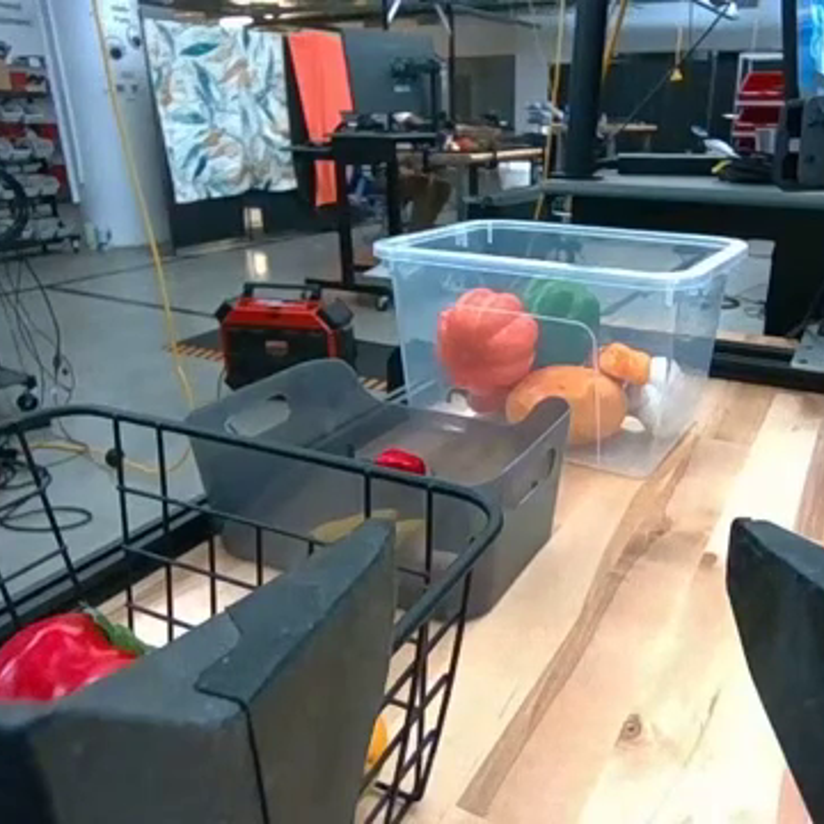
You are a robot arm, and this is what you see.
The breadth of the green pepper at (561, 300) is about 4.2 centimetres.
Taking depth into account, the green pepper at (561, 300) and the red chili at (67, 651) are 34.8 centimetres apart.
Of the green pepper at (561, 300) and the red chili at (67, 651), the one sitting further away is the green pepper.
